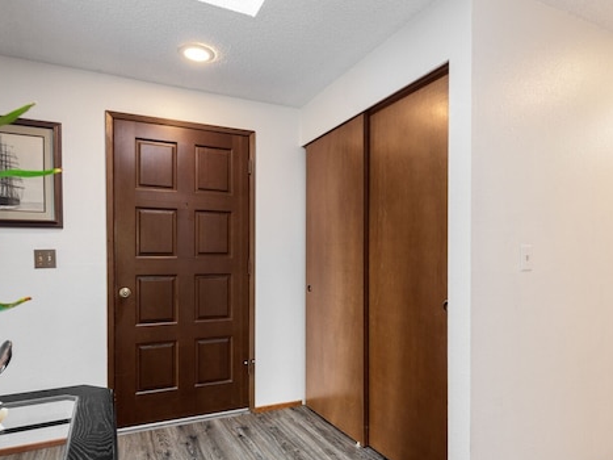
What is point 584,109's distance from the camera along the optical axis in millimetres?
1969

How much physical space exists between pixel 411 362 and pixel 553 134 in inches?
49.1

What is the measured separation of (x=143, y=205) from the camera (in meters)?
2.46

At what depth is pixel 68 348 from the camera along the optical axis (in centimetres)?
219

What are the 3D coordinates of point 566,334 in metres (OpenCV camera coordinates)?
(1.20, 0.49, 1.86)

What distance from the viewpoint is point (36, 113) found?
2.18 m

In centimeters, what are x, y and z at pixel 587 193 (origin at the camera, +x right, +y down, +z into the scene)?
(134, -17, 195)

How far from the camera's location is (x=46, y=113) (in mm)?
2212

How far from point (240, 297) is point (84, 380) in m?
1.10

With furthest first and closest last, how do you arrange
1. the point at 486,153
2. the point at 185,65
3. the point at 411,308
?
the point at 185,65, the point at 411,308, the point at 486,153

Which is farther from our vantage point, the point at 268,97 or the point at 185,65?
the point at 268,97

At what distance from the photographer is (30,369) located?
209cm

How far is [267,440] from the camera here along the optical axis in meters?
2.30

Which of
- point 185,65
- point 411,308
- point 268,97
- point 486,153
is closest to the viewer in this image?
point 486,153

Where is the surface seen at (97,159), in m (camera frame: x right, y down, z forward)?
(-1.30, -0.43, 2.34)

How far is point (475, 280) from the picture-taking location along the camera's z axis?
161cm

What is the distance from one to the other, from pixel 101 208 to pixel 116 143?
42cm

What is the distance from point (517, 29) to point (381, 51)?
2.11 feet

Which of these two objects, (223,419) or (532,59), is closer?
(532,59)

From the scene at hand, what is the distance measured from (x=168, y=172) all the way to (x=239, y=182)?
19.5 inches

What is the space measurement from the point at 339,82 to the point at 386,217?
0.98 m

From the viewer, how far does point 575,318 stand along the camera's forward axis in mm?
1890

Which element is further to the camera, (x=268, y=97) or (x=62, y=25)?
(x=268, y=97)
